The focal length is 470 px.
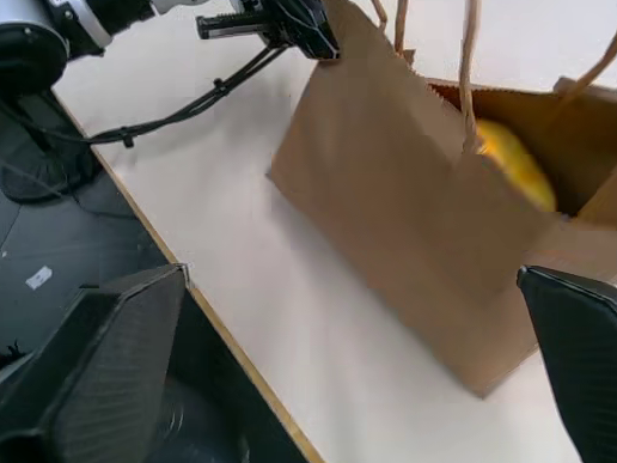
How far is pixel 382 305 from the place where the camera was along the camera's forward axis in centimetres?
28.6

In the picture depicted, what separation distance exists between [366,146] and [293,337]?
4.82 inches

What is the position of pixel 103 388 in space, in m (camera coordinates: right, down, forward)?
(-0.028, 0.021, 0.064)

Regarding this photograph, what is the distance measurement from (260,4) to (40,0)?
0.14 m

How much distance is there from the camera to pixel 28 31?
286 mm

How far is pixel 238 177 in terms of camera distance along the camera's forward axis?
1.244 ft

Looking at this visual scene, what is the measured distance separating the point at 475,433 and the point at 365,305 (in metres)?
0.09

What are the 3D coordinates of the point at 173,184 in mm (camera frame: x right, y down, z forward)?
(-109, -38, 386)

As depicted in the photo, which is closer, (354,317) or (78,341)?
(78,341)

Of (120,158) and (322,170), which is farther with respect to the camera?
(120,158)

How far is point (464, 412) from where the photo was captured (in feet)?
0.79

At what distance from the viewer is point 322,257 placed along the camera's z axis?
1.038ft

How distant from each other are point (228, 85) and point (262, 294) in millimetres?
179

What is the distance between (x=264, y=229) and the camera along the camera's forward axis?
34.4 cm

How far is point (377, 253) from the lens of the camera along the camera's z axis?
10.48 inches

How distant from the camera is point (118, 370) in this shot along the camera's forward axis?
69 mm

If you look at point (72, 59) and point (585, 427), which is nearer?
point (585, 427)
